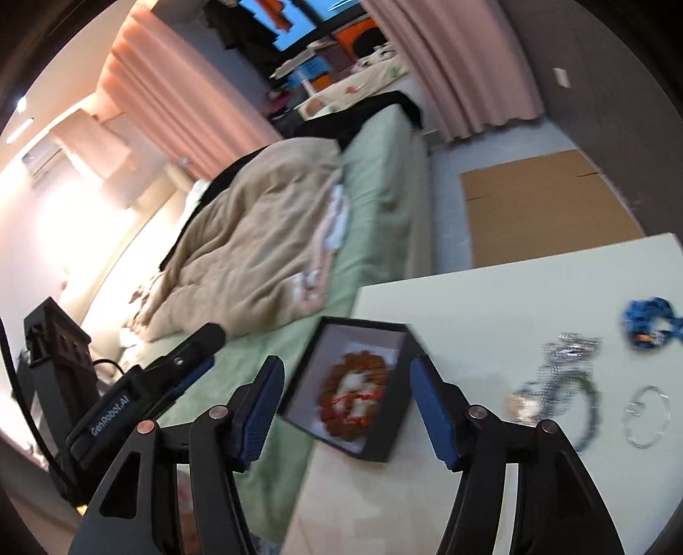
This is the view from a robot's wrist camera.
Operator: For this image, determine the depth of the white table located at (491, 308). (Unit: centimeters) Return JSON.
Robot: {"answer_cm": 23.7}
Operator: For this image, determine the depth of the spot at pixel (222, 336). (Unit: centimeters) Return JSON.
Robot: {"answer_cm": 15.6}
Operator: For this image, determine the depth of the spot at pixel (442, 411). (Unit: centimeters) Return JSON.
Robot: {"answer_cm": 7.7}
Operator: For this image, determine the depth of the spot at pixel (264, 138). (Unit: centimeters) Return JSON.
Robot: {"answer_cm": 158.7}
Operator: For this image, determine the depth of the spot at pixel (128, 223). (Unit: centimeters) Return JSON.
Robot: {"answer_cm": 154.1}
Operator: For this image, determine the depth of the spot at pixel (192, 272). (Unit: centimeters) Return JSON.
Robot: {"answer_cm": 72.6}
